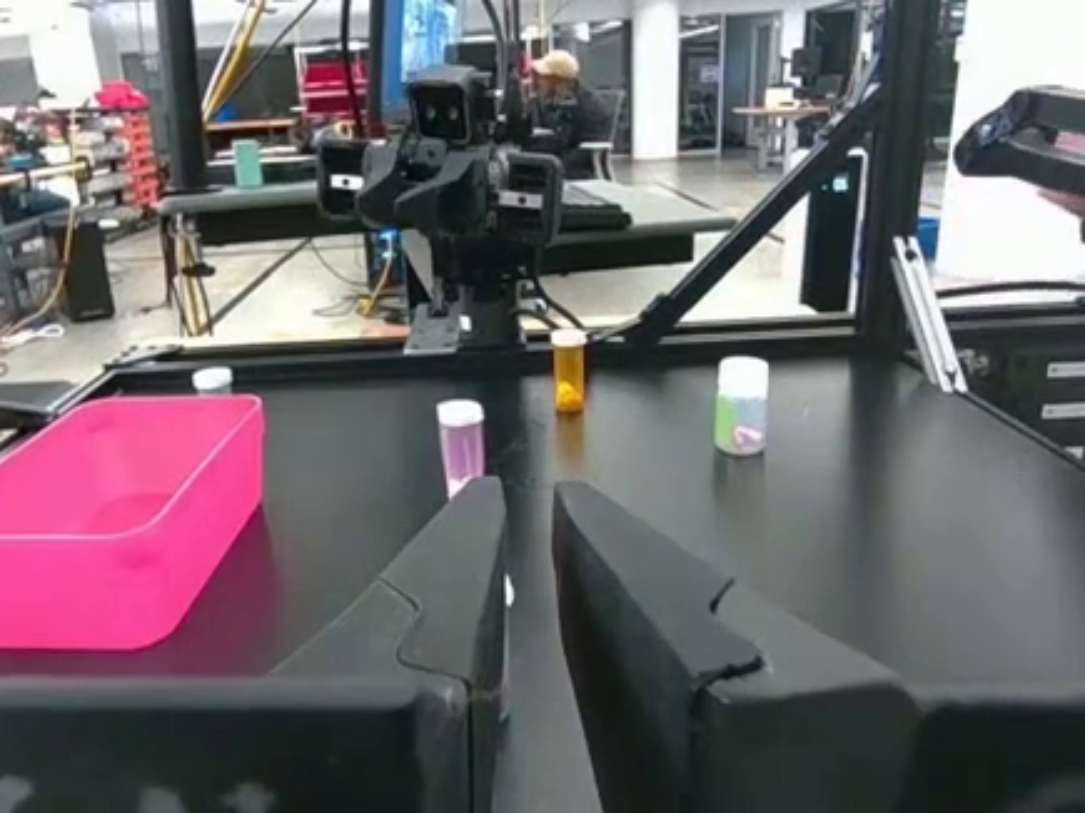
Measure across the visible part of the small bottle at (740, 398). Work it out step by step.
Actual size ≈ 6.6 cm
Endpoints: (740, 357), (740, 455)
Apparent size = 455 − 357 = 98 px
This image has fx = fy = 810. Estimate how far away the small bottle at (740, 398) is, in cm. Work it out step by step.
Distance from the camera = focal length × actual size / apparent size = 810 × 6.6 / 98 = 54.6 cm
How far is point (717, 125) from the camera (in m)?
3.229
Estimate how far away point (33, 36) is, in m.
3.384
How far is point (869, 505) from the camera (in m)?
0.483
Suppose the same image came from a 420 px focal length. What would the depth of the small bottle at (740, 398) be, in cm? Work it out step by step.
Distance from the camera = focal length × actual size / apparent size = 420 × 6.6 / 98 = 28.3 cm
